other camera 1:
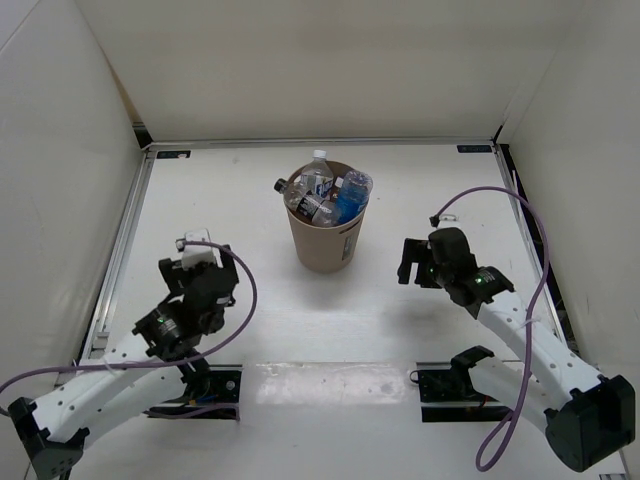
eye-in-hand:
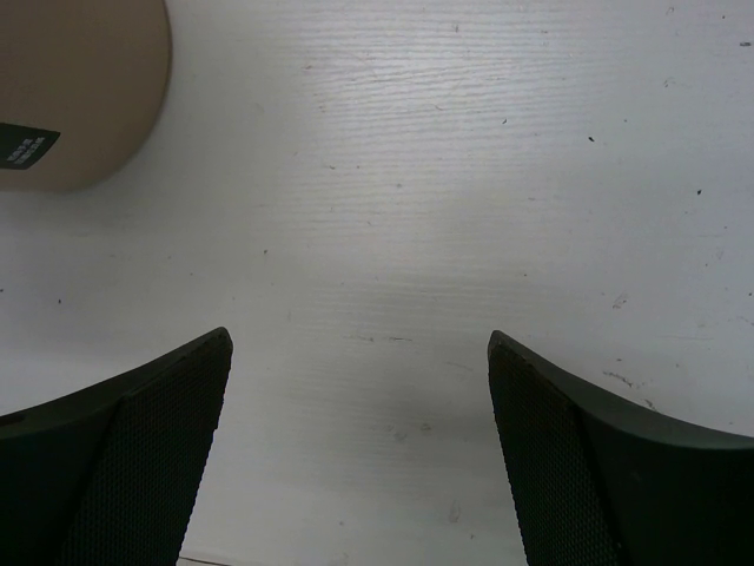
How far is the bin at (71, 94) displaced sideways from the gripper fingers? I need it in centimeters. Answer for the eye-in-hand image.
left by 12.5

